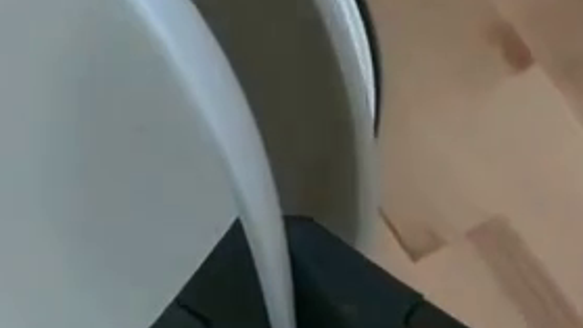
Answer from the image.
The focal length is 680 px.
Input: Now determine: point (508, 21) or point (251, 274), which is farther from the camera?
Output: Point (508, 21).
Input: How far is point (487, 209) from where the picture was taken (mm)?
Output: 293 millimetres.
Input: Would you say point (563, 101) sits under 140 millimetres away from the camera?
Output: No.
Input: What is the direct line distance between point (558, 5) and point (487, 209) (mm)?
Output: 86 millimetres.
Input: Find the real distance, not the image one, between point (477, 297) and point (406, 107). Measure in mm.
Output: 88 millimetres.
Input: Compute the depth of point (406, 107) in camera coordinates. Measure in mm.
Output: 289 millimetres.
